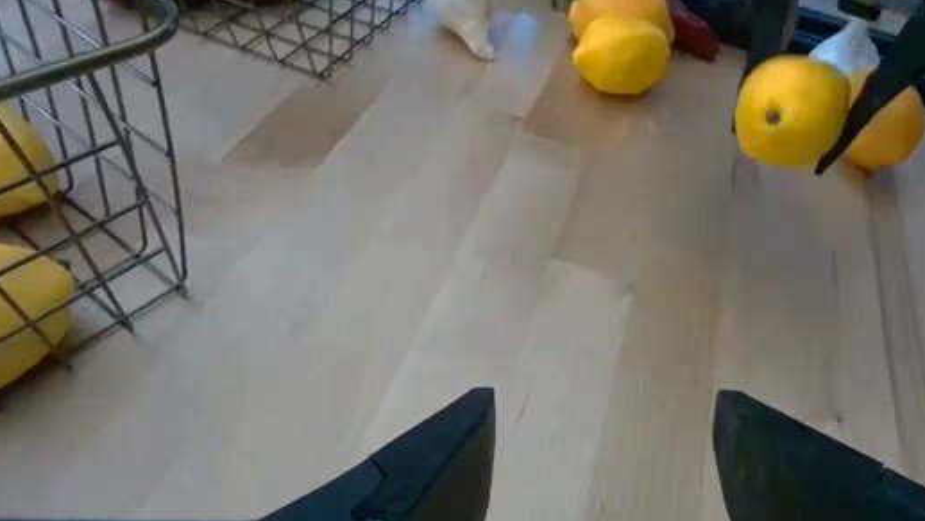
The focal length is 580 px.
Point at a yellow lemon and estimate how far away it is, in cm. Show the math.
Position in the image: (793, 101)
Endpoints: (778, 162), (804, 57)
Apparent size = √((804 − 778)² + (162 − 57)²) = 108 px
True size ≈ 4.8 cm
Depth = focal length × true size ÷ apparent size = 580 × 4.8 ÷ 108 = 25.8 cm
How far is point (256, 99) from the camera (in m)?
0.356
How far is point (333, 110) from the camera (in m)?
0.363
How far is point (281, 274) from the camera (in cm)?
28.2
